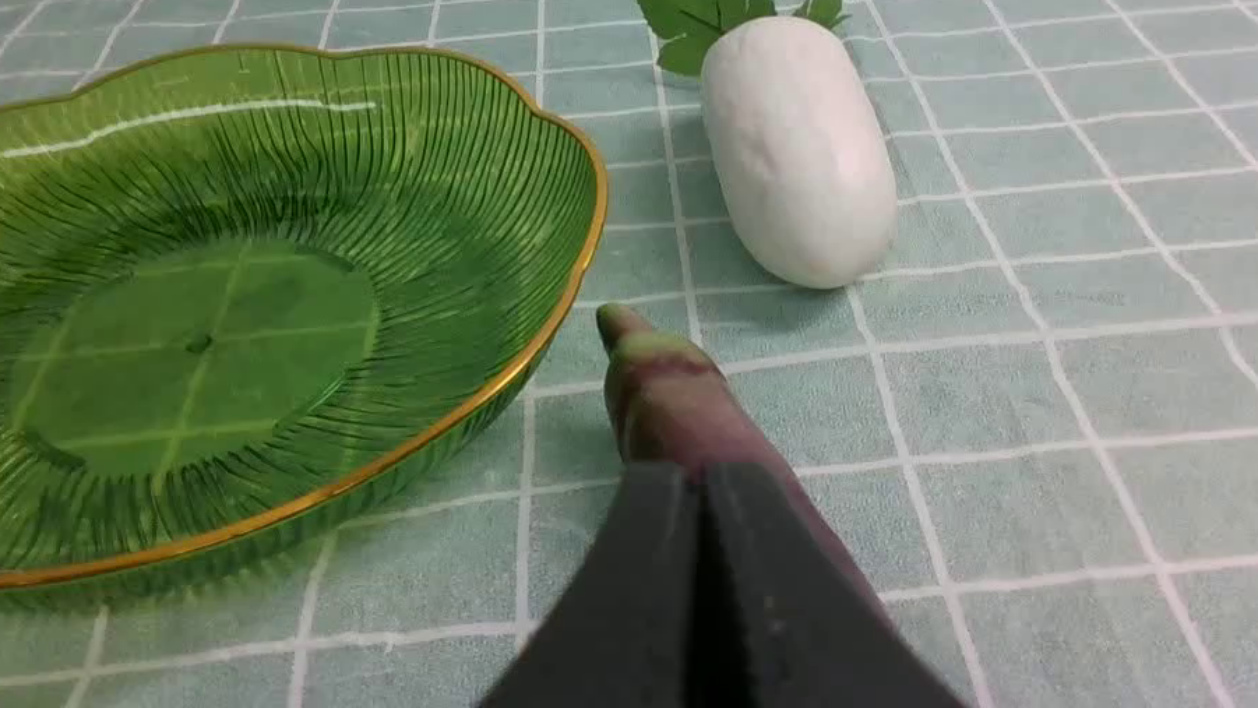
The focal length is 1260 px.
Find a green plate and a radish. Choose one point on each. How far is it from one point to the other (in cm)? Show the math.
Green plate: pixel (148, 319), depth ~ 39.0 cm
Radish: pixel (800, 151), depth ~ 36.2 cm
Offset in the image plane ~ 20.3 cm
Depth offset = 39.0 - 36.2 = 2.8 cm
Total distance = sqrt(offset in the image plane**2 + depth offset**2) = sqrt(20.3**2 + 2.8**2) = 20.5 cm
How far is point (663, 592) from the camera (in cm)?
8.9
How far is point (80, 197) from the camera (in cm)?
42.7
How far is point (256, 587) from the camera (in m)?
0.296
